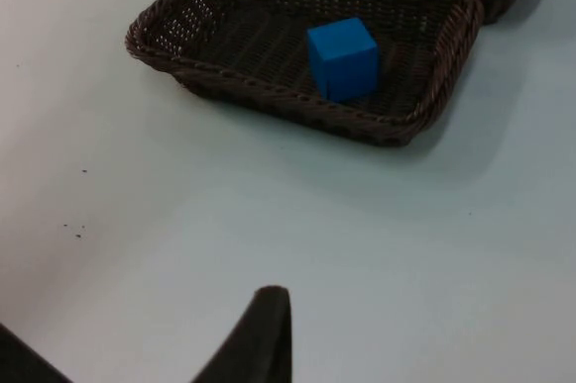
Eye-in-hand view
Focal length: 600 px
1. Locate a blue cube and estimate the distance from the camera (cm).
(342, 58), 51 centimeters
